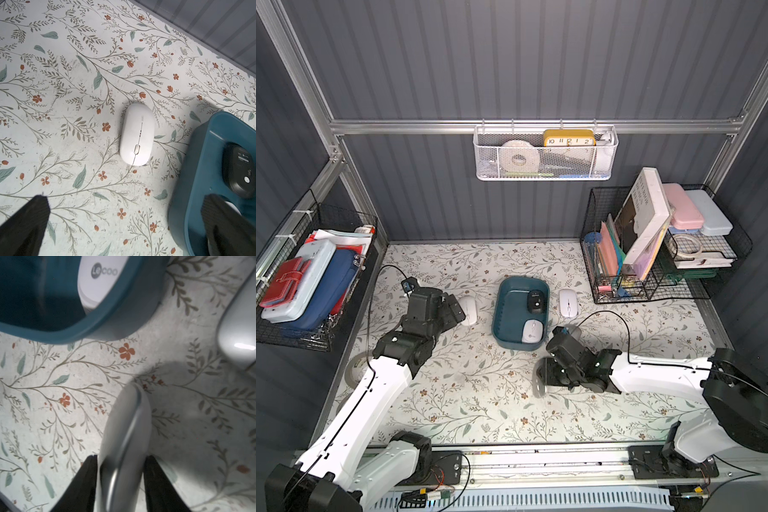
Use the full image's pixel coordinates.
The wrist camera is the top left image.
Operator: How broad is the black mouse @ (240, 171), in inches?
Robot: 2.5 in
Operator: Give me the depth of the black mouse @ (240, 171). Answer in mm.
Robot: 316 mm
